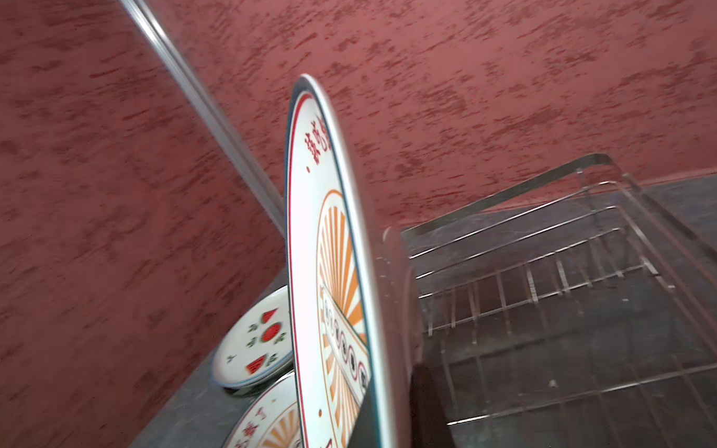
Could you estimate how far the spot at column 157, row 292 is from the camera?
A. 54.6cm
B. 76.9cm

B

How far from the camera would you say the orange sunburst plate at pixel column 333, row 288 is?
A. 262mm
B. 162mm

B

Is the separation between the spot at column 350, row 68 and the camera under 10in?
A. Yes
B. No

B

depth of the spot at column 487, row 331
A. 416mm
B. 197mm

A

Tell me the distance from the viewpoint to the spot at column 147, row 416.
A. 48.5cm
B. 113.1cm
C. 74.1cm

C

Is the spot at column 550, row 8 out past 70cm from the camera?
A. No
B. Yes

A

